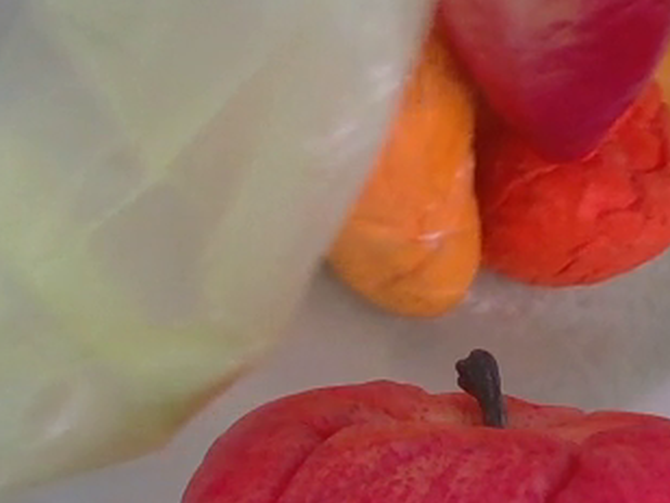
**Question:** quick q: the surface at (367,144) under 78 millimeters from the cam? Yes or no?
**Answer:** No.

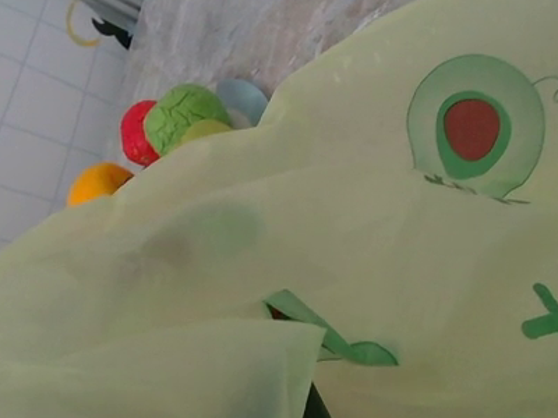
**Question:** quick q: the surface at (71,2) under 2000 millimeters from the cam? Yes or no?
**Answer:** Yes.

